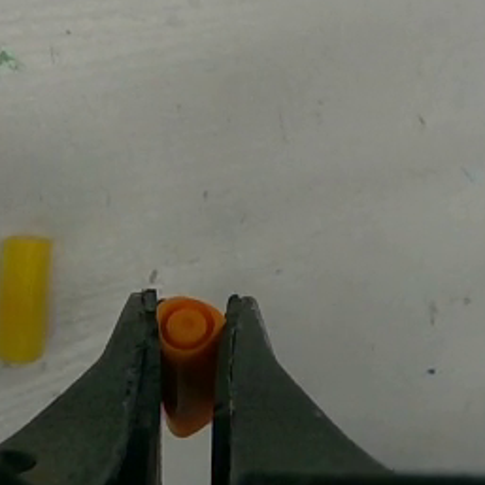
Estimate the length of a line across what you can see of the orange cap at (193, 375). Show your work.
Real span ≈ 2.4 cm
Edges: (189, 298), (197, 430)
Span in pixels = √((197 - 189)² + (430 - 298)²) = 132 px
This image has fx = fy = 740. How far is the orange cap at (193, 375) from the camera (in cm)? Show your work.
Distance = focal length × real span / span in pixels = 740 × 2.4 / 132 = 13.5 cm
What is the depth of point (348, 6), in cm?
22.6
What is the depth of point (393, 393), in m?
0.246
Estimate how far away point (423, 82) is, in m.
0.241
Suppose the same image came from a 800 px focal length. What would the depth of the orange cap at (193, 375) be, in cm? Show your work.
Distance = focal length × real span / span in pixels = 800 × 2.4 / 132 = 14.5 cm
